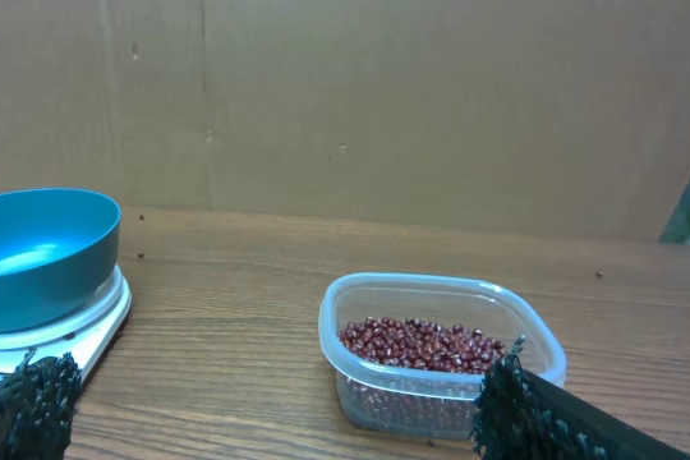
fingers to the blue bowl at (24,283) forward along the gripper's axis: 17 cm
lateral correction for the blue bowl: left
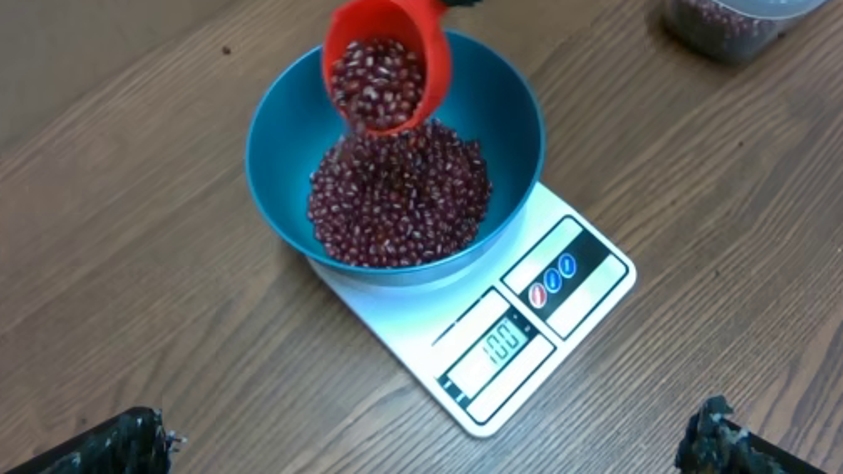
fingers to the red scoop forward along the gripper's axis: 19 cm
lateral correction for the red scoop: left
